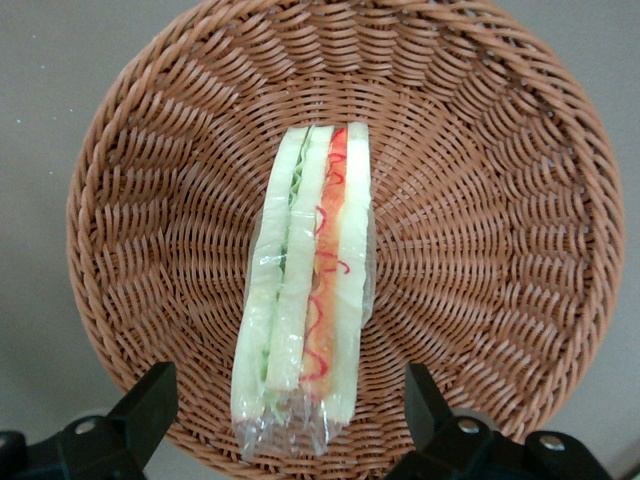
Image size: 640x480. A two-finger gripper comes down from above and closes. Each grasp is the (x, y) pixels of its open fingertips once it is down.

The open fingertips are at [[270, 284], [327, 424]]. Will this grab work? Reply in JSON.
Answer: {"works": false, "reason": "slips"}

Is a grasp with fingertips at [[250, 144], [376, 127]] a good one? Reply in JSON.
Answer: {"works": false, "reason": "off_balance"}

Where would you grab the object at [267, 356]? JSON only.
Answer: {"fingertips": [[223, 341], [382, 302]]}

